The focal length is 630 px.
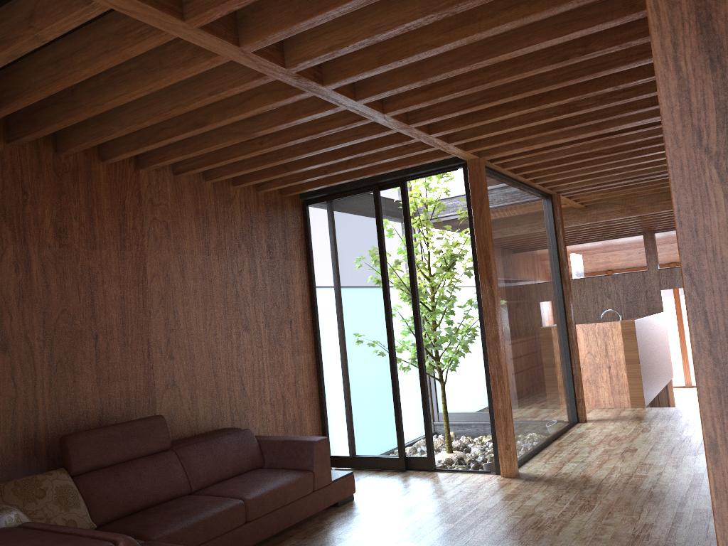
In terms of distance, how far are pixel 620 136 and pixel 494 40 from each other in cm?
194

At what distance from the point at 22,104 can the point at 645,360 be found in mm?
6491

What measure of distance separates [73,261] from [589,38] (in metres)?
2.94

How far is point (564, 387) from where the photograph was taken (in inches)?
239

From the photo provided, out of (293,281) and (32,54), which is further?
(293,281)

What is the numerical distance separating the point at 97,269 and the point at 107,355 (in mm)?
502

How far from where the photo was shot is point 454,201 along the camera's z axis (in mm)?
6977

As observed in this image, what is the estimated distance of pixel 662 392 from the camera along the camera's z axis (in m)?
7.98

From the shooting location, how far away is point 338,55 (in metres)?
2.62

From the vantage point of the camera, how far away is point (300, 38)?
2667 mm

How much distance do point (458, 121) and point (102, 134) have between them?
2016mm

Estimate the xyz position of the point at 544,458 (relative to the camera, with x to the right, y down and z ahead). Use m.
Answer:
(1.33, 1.41, 4.91)

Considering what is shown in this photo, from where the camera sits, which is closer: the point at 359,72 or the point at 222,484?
the point at 359,72

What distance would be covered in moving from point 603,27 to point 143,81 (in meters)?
1.97

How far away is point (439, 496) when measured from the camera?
13.6 ft

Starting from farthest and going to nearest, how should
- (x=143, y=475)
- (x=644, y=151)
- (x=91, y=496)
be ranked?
1. (x=644, y=151)
2. (x=143, y=475)
3. (x=91, y=496)

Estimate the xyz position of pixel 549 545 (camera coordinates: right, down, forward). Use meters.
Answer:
(0.87, 1.33, 3.11)

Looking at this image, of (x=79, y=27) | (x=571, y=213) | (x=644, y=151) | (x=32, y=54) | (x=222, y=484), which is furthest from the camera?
(x=571, y=213)

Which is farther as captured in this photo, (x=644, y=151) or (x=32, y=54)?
(x=644, y=151)

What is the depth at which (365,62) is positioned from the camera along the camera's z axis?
2.82m

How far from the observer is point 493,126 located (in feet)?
13.1

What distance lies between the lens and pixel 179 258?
13.9ft

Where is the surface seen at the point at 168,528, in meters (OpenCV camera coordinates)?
(-0.97, 1.19, 2.98)
